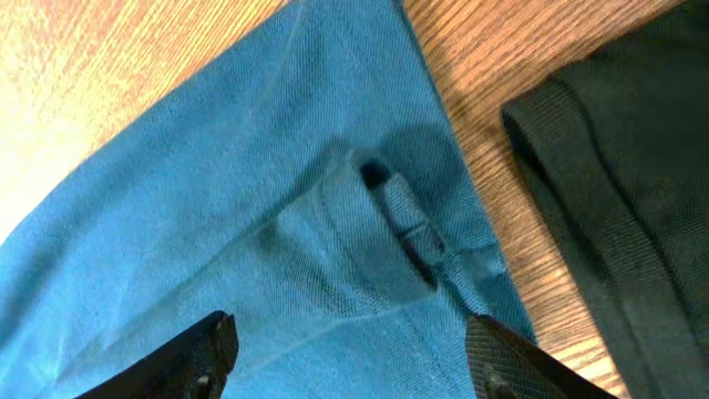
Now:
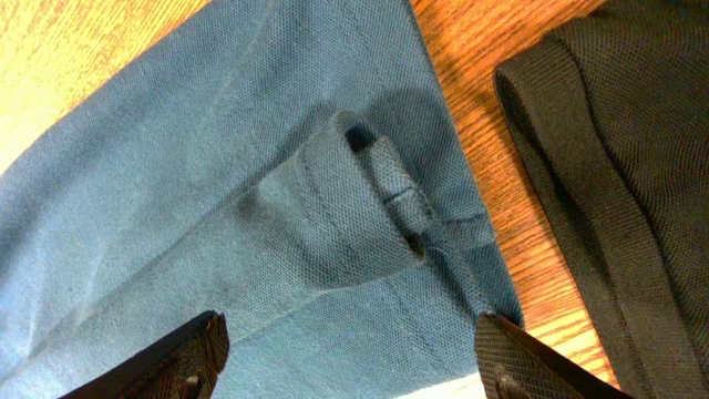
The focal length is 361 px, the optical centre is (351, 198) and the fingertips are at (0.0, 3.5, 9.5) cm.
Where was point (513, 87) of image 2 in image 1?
[519, 126]
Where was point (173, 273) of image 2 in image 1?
[196, 300]
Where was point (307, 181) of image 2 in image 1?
[324, 216]
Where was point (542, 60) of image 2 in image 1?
[546, 100]
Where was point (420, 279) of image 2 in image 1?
[434, 309]
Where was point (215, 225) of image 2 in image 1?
[237, 255]
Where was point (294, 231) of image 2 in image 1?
[312, 262]
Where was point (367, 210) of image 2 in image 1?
[382, 244]
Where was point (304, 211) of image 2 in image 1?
[322, 244]
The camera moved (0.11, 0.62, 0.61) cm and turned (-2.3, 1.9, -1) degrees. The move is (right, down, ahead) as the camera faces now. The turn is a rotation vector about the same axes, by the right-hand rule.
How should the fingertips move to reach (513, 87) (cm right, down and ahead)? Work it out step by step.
Same point in image 1: (519, 126)
Lens distortion: small
With the camera's turn undone = (519, 126) rotated by (2.3, -1.9, 1) degrees = (507, 115)
Shift in y = 115 - 87 = 28 px
Pixels from centre = 115 - 198 = -83 px
Depth = (focal length * move down - pixels from centre * move ahead) / shift = (361 * 0.62 - (-83) * 0.61) / 28 = (223.82 - (-50.63)) / 28 = 274.45 / 28 = 9.8 cm
Right of the camera = (x - centre x) * depth / focal length = (513 - 351) * 9.8 / 361 = 4.4 cm
Down from the camera = (y - centre y) * depth / focal length = (87 - 198) * 9.8 / 361 = -3.0 cm
Offset = (right, down, depth) - fingertips = (4.4, -3.0, 9.8) - (0.0, 3.5, 9.5) = (4.4, -6.5, 0.3) cm
Between the fingers? no
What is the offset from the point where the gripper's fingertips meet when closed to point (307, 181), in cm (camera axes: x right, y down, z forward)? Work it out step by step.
Same point in image 1: (324, 216)
Lens distortion: small
With the camera's turn undone = (324, 216) rotated by (2.3, -1.9, 1) degrees = (312, 201)
Shift in y = 201 - 181 = 20 px
Pixels from centre = 201 - 198 = 3 px
Depth = (focal length * move down - pixels from centre * move ahead) / shift = (361 * 0.62 - 3 * 0.61) / 20 = (223.82 - 1.83) / 20 = 221.99 / 20 = 11.1 cm
Right of the camera = (x - centre x) * depth / focal length = (307 - 351) * 11.1 / 361 = -1.4 cm
Down from the camera = (y - centre y) * depth / focal length = (181 - 198) * 11.1 / 361 = -0.5 cm
Offset = (right, down, depth) - fingertips = (-1.4, -0.5, 11.1) - (0.0, 3.5, 9.5) = (-1.4, -4.0, 1.6) cm
Between the fingers? no
